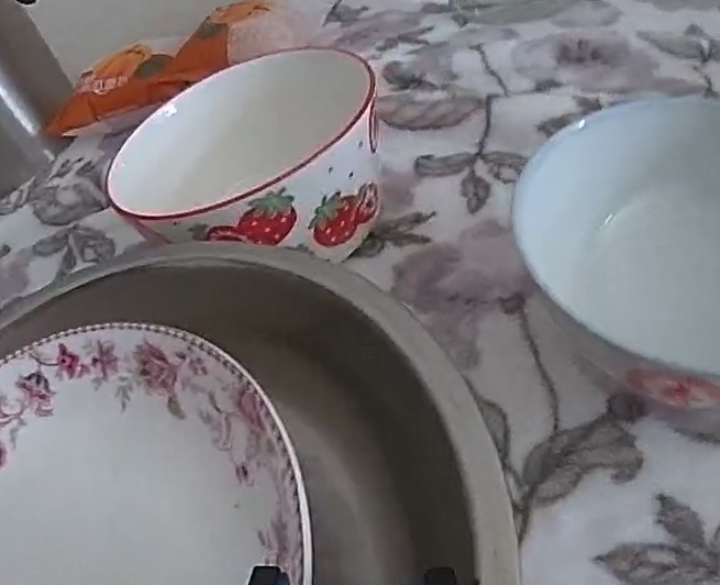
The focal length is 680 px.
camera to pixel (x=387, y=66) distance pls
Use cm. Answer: 36.7 cm.
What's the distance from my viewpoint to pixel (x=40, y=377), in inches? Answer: 8.1 in.
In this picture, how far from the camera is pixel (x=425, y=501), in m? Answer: 0.136 m.
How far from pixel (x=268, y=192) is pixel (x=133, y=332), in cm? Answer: 6.3 cm.
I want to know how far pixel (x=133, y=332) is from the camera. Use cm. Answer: 19.5 cm.
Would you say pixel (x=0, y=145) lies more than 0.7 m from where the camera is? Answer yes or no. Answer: No.
